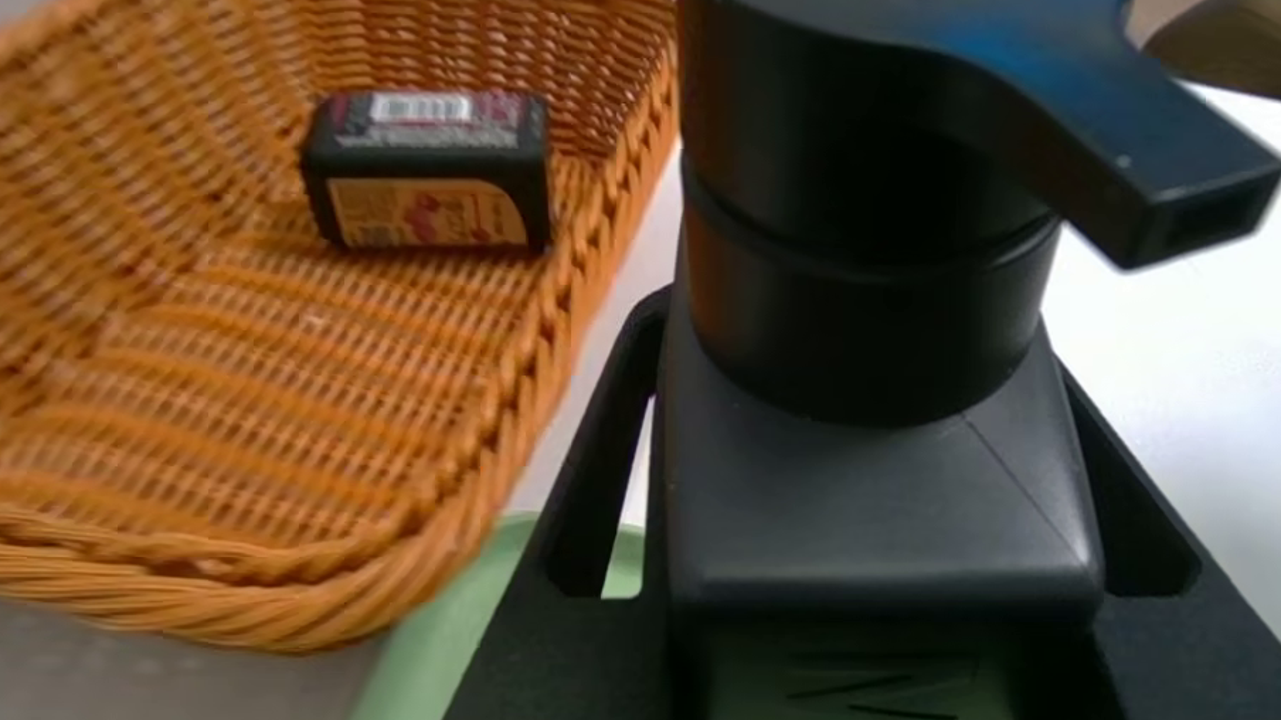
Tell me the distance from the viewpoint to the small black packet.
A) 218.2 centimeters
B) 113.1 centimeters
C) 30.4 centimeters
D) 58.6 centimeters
C
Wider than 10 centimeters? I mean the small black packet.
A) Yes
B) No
B
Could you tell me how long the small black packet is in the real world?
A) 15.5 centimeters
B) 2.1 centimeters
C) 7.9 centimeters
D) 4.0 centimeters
C
